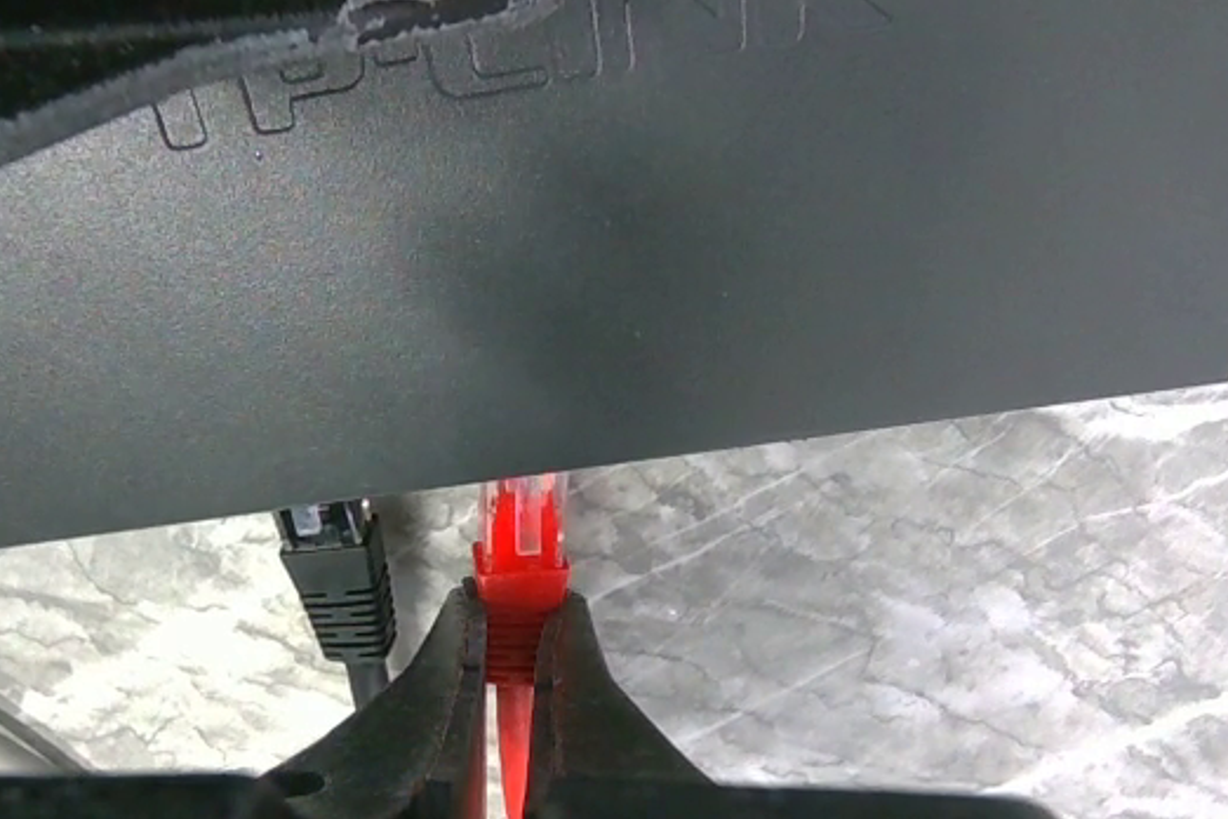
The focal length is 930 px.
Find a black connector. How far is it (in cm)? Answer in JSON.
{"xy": [332, 540], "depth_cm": 13.3}
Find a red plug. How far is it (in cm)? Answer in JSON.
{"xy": [521, 549], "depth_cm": 13.5}
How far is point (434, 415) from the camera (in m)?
0.111
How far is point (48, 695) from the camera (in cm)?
16.6
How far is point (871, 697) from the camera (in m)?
0.162
